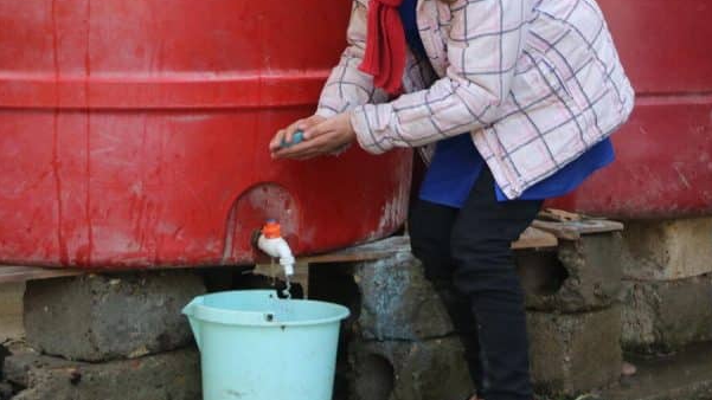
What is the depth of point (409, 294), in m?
3.008
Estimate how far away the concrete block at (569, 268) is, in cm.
327.0
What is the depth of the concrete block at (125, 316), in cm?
276.2
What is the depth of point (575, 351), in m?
3.246
